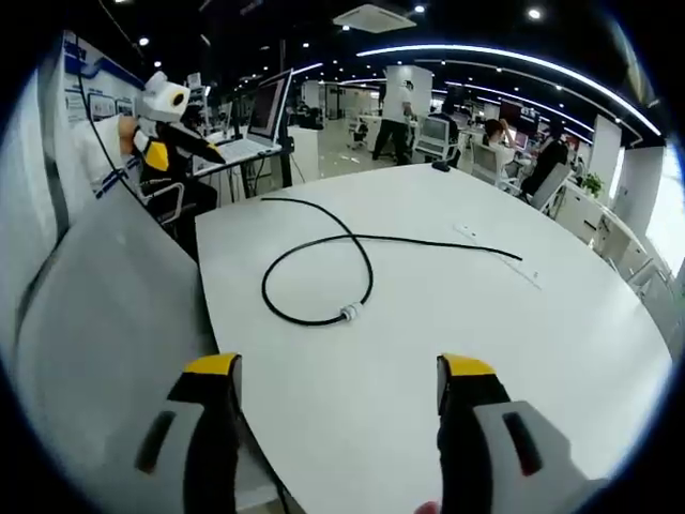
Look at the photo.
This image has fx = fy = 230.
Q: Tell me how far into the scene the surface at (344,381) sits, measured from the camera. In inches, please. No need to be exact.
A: about 10 inches
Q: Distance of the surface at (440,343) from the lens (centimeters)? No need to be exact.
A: about 28 centimeters
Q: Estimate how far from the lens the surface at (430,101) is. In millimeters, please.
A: about 4694 millimeters
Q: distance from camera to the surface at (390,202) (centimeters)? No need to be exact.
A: about 63 centimeters
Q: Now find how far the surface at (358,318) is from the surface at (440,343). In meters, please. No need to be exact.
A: about 0.13 meters
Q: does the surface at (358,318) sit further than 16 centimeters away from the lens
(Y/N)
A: Y
